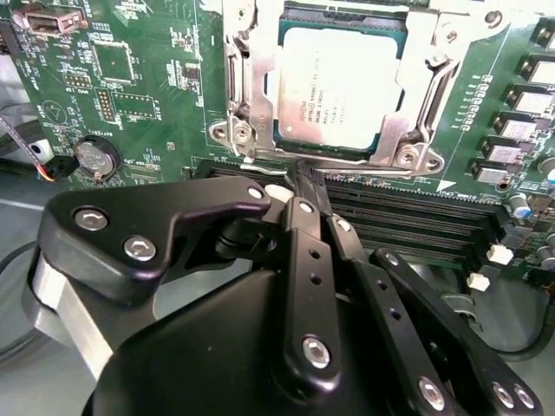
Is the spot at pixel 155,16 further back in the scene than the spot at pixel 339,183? No.
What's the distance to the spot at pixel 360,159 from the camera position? I'd say 14.6 centimeters.
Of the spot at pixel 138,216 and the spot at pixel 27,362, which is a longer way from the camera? I think the spot at pixel 27,362.
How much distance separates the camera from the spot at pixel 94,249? Approximately 6.7 centimeters.
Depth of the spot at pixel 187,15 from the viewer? It's 12.6 centimeters away.
